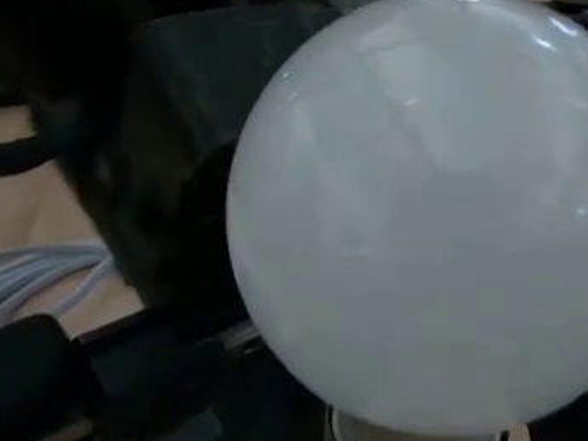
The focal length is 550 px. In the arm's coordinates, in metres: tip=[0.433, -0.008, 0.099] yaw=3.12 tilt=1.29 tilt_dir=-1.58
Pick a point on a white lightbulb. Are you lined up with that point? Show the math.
White lightbulb: pixel (451, 202)
Where the gripper would land if lowered straight down: (424, 364)
Error right in the image ≈ 0.001 m
Error up in the image ≈ -0.020 m, ignoring height (the point only appears above the landing spot because of the viewpoint)
Image right, in the arm's axes = (cos(yaw), sin(yaw)) = (cos(3.12), sin(3.12)) = (-1.000, 0.022)
Image up, in the arm's axes = (-sin(yaw), cos(yaw)) = (-0.022, -1.000)
Move = error right * image right + error up * image up = 0.001 * (-1.000, 0.022) + (-0.020) * (-0.022, -1.000) = (-0.001, 0.020) m
Goal = tip + move = (0.433, -0.008) + (-0.001, 0.020) = (0.432, 0.012) m
Length of the move = sqrt((-0.001)^2 + 0.020^2) = 0.02002 m
Lined up (within 0.02 m)? 0.02002 >= 0.02, so no
